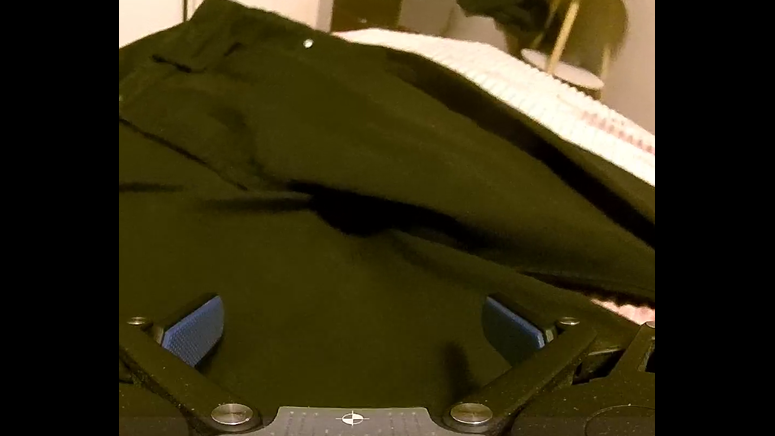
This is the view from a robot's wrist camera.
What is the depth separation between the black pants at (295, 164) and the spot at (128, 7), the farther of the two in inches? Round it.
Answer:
22 inches
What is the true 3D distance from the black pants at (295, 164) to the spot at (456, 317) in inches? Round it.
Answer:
5 inches
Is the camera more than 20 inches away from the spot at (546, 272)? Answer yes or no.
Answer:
no
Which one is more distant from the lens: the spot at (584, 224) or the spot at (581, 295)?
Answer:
the spot at (584, 224)
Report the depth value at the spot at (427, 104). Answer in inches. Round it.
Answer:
14 inches
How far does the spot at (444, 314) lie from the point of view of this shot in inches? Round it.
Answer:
7 inches
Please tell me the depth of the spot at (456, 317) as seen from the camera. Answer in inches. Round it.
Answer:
7 inches
